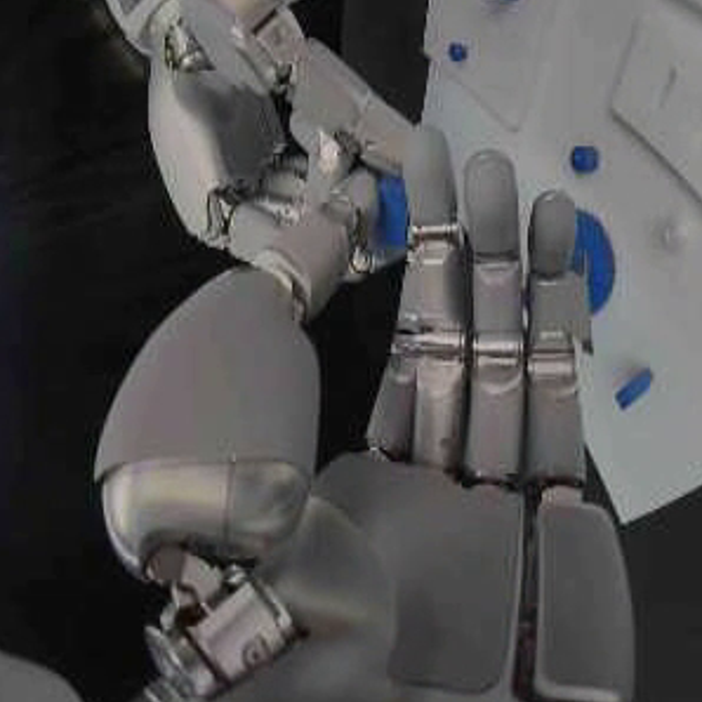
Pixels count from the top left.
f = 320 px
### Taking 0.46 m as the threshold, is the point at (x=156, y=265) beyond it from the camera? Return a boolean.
True

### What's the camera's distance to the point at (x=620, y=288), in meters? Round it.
Approximately 0.16 m.

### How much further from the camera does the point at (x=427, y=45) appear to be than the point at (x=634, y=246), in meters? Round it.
0.12 m farther.

